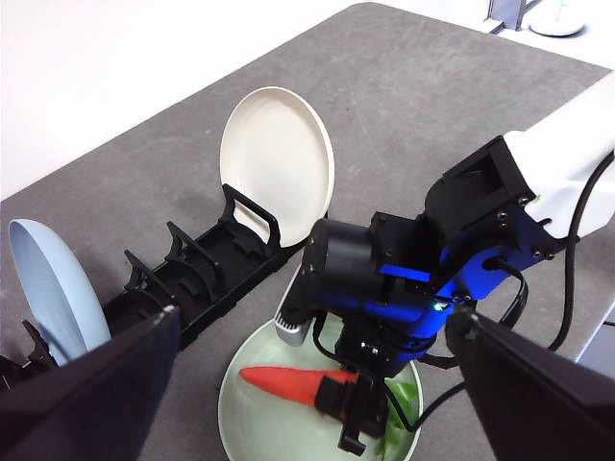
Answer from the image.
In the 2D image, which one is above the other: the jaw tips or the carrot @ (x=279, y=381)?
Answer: the jaw tips
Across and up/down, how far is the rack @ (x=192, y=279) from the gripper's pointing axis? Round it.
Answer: left: 15 cm; down: 17 cm
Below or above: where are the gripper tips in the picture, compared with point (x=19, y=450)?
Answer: above
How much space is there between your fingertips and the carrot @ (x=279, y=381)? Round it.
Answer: 34 cm
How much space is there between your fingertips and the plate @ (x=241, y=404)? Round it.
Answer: 36 cm
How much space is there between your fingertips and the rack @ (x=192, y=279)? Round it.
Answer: 44 cm
